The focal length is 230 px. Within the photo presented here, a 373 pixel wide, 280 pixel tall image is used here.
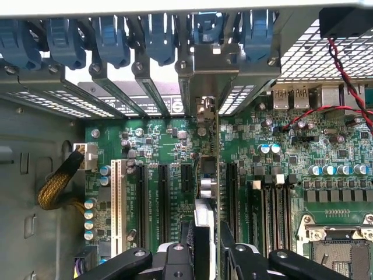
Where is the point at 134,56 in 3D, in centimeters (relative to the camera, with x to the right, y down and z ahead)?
(-2.4, -4.0, 10.6)

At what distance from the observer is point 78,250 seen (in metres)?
0.210

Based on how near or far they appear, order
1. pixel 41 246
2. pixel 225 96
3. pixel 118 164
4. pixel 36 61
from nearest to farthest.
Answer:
pixel 36 61 < pixel 225 96 < pixel 41 246 < pixel 118 164

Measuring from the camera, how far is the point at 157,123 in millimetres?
217

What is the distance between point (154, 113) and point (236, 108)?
0.073m

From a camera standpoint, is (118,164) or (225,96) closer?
(225,96)

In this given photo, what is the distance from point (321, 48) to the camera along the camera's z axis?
0.411 ft

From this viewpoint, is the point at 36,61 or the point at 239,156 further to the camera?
the point at 239,156

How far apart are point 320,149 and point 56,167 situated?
231 mm

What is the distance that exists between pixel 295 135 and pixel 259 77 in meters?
0.125

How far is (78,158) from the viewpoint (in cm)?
16.7

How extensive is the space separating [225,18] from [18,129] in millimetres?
139

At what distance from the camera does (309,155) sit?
8.27 inches

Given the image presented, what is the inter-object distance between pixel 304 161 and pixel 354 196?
2.03 inches

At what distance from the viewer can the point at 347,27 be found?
0.260ft

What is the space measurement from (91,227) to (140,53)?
166 millimetres

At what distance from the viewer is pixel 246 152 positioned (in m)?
0.212

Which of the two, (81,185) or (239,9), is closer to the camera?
(239,9)

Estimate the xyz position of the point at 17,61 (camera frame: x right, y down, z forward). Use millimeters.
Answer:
(-73, -35, 98)

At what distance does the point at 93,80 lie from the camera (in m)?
0.110

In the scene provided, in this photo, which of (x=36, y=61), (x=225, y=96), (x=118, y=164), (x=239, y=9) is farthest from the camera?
(x=118, y=164)

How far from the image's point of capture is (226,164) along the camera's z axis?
0.210 metres

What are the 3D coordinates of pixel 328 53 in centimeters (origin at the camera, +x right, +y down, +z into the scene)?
(8.3, -5.1, 13.1)
